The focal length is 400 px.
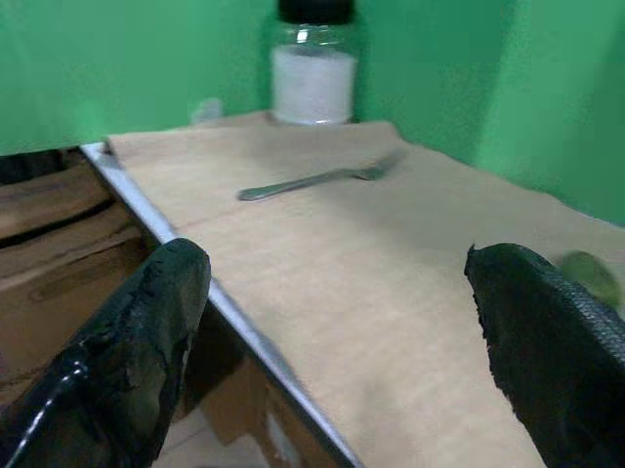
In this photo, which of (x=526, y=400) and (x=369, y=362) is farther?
(x=369, y=362)

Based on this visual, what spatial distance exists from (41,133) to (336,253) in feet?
1.220

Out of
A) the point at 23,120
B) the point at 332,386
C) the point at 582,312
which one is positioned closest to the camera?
the point at 582,312

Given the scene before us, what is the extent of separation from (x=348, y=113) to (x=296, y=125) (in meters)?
0.068

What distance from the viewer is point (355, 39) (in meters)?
0.465

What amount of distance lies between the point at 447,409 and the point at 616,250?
0.216 meters

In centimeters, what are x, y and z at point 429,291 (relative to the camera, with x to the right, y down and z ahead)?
(7.8, 4.1, 26.4)

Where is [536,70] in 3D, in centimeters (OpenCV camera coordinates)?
(20.0, -14.3, 35.3)

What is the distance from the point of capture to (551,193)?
0.378 meters

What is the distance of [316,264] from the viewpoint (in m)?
0.283

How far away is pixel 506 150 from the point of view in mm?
400

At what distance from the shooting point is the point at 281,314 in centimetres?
24.5

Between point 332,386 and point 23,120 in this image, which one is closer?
point 332,386

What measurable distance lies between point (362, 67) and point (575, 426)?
1.636ft

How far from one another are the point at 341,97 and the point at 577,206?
280mm

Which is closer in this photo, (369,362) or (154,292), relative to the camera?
(154,292)

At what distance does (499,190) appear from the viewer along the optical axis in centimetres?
38.3

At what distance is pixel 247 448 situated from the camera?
0.825 m

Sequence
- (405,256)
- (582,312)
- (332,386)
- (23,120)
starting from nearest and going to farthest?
(582,312)
(332,386)
(405,256)
(23,120)

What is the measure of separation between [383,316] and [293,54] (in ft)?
1.159

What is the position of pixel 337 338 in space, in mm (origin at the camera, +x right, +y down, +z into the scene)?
(14, 64, 231)

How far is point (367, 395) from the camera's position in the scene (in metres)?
0.203

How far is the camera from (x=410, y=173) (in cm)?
40.6
